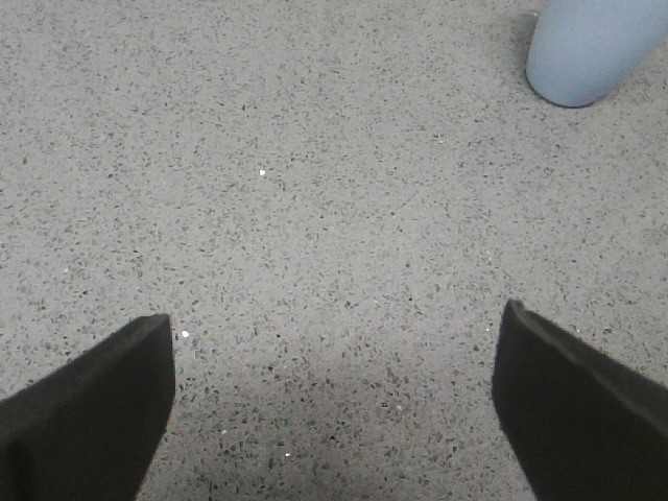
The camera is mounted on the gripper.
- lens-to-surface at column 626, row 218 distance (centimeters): 30.7
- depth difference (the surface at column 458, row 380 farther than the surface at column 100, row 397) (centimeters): 17.4
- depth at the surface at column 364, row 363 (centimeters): 25.2
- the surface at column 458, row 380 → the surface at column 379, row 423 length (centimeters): 4.5
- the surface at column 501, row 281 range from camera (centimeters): 28.0
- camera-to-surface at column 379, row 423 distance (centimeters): 23.9
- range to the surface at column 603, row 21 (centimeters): 28.1
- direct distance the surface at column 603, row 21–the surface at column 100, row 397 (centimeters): 30.5
